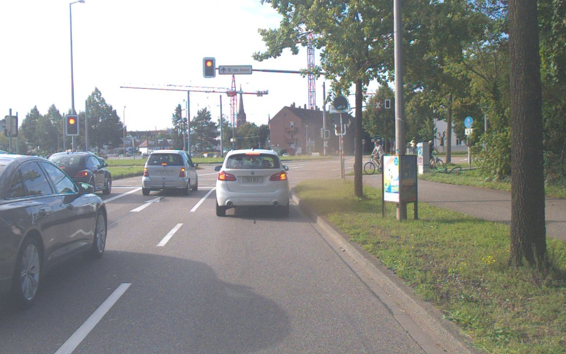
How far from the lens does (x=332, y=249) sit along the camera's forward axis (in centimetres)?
981

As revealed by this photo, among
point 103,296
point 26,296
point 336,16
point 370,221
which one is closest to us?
point 26,296

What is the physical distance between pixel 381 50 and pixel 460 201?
4169 millimetres

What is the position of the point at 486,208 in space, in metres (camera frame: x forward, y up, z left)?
(13.61, -0.66, -4.46)

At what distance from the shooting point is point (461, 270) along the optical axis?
22.8 feet

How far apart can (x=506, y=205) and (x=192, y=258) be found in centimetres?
821

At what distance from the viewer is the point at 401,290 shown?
6.41 metres

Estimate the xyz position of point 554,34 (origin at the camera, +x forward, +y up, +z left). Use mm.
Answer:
(8514, 1868, -3735)

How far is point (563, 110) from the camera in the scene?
1644cm

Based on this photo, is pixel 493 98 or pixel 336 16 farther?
pixel 493 98

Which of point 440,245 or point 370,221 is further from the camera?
point 370,221

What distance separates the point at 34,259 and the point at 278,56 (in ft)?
42.1

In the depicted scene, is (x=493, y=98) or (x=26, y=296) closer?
(x=26, y=296)

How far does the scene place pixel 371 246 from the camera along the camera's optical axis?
8.90m

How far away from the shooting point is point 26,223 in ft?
18.5

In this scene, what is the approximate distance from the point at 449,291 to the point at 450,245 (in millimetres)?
2751

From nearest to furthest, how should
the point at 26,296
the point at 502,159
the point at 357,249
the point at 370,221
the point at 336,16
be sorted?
the point at 26,296 → the point at 357,249 → the point at 370,221 → the point at 336,16 → the point at 502,159

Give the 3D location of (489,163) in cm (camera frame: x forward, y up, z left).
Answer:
(1902, 40, -634)

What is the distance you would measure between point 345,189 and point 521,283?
14465 millimetres

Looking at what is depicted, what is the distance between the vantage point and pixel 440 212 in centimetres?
1282

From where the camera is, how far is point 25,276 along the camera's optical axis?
5609 millimetres

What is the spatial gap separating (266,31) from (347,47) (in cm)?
608

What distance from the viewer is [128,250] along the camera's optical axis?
9428 mm
